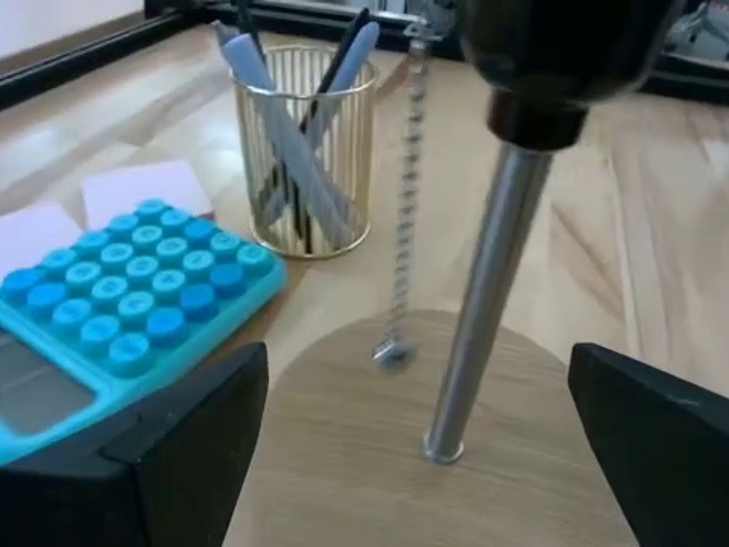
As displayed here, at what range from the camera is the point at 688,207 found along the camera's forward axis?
37.2 centimetres

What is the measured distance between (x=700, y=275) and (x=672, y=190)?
11.0 cm

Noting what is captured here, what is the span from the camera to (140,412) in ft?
0.238

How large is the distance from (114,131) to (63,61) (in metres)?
0.146

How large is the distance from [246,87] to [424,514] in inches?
8.28

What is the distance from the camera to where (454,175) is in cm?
39.0

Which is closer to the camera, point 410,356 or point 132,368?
point 132,368

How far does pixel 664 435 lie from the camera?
75mm

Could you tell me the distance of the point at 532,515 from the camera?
0.624 feet

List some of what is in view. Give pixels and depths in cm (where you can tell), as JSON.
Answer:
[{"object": "post", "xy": [494, 287], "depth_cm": 13.9}, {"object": "bead pull chain", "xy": [410, 181]}, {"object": "blue calculator", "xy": [69, 319], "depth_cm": 21.9}, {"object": "gold wire pen cup", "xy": [304, 151]}]

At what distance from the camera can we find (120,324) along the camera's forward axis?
22.2 cm

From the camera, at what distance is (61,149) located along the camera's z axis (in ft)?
1.283

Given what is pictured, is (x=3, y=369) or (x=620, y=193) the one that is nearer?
(x=3, y=369)

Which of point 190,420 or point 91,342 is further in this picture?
point 91,342

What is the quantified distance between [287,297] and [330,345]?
0.148 ft

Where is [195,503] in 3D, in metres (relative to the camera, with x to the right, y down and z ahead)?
(-0.026, 0.035, 0.074)

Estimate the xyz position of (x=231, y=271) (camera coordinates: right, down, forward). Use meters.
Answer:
(-0.066, -0.001, 0.247)

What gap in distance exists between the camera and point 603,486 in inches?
7.85
